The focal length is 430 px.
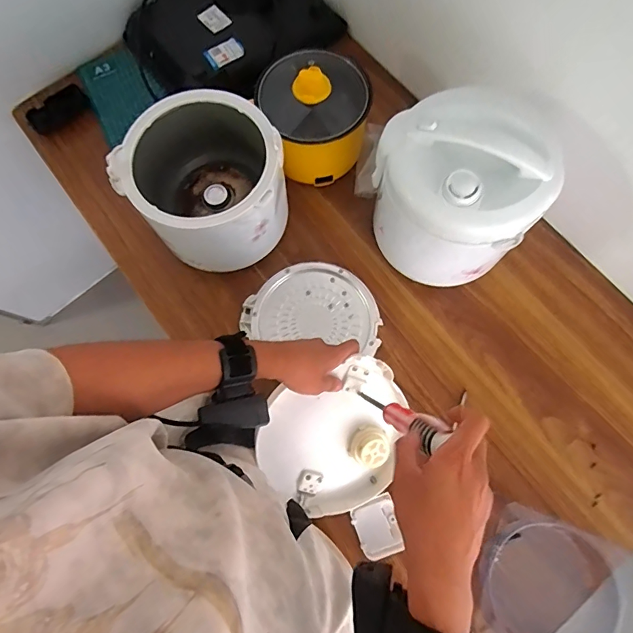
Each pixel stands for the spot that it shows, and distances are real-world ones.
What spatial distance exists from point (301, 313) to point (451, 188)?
284 millimetres

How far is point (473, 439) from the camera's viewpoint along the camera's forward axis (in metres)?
0.357

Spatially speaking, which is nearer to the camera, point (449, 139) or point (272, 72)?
point (449, 139)

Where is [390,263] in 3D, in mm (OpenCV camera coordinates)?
(114, -81, 662)

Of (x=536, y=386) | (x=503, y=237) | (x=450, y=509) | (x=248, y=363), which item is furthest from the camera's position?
(x=536, y=386)

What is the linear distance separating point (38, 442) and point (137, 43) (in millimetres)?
759

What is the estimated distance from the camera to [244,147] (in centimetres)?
67.1

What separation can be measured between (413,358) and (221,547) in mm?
438

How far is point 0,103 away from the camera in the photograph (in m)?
0.920

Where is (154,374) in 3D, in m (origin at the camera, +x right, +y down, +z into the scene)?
(-0.141, 0.050, 0.374)

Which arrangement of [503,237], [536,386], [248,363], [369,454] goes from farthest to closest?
[536,386]
[369,454]
[503,237]
[248,363]

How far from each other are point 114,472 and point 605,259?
0.719 meters

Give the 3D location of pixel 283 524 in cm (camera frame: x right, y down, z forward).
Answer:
(-2.9, 18.0, 37.2)

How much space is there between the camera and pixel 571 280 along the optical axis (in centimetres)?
68.7

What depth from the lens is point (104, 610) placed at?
0.221 metres

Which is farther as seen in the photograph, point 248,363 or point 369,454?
point 369,454

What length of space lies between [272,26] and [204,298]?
0.510 metres

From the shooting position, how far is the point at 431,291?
67.5cm

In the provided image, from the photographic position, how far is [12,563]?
7.52 inches

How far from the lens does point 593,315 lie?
0.671 m

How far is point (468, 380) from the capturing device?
2.108ft

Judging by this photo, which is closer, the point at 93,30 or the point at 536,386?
the point at 536,386

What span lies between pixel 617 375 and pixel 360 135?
0.536m
